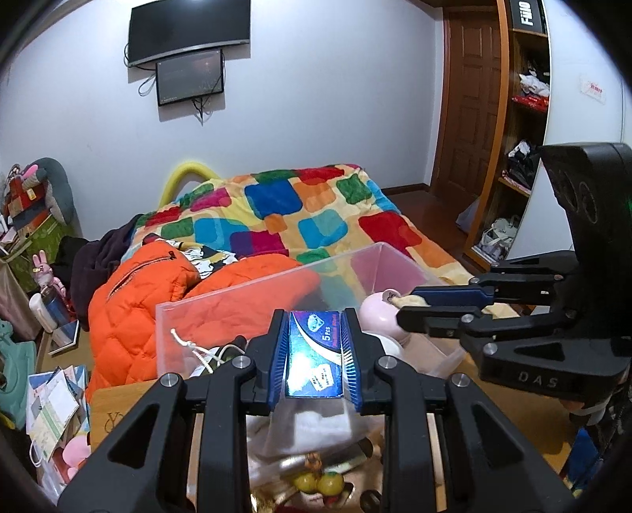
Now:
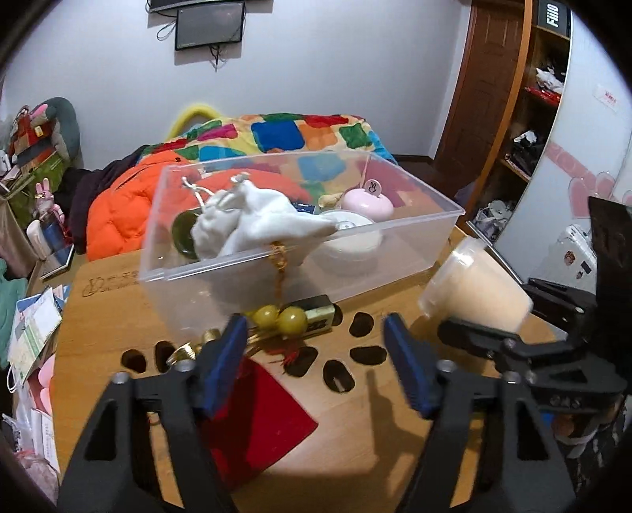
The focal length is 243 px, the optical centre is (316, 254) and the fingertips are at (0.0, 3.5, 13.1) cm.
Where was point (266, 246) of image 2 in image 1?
[300, 454]
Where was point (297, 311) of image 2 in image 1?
[335, 479]
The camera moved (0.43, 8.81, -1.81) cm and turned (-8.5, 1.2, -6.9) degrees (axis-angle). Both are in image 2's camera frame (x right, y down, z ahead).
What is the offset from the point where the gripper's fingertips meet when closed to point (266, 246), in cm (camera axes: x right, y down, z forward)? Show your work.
Same point in image 1: (300, 454)
Lens distortion: too large to triangulate
Depth by eye ≈ 12.2 cm
Right of the camera = (x - centre x) × depth / focal length = (266 - 316) × 12.2 / 243 = -2.5 cm
Down from the camera = (y - centre y) × depth / focal length = (246 - 254) × 12.2 / 243 = -0.4 cm
From the fingertips = (right, down, depth) - fingertips = (-2.5, -0.4, 12.2) - (0.0, 3.5, 13.1) = (-2.5, -3.9, -0.9) cm
Between the fingers? no
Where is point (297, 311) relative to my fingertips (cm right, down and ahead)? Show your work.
Same point in image 1: (335, 479)
Lens distortion: too large to triangulate
Depth by eye ≈ 13.8 cm
Right of the camera = (x - centre x) × depth / focal length = (297 - 316) × 13.8 / 243 = -1.1 cm
Down from the camera = (y - centre y) × depth / focal length = (311 - 254) × 13.8 / 243 = 3.2 cm
From the fingertips = (right, down, depth) - fingertips = (-1.1, 3.2, 13.8) - (0.0, 3.5, 13.1) = (-1.1, -0.3, 0.7) cm
Between the fingers? maybe
